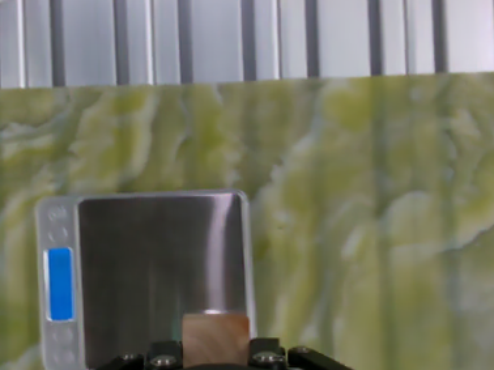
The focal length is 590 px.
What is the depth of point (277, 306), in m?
0.367
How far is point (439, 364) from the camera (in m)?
0.368
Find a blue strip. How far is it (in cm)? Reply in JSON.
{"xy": [59, 255], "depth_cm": 35.4}
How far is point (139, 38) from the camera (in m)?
0.372
